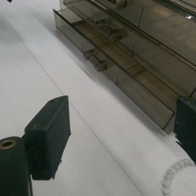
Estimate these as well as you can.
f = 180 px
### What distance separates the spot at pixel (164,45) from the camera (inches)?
5.7

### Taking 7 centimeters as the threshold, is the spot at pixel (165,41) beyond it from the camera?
Yep

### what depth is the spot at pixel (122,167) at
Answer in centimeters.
15.1

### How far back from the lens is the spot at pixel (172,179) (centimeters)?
14.5

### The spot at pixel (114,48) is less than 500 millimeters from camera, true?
Yep

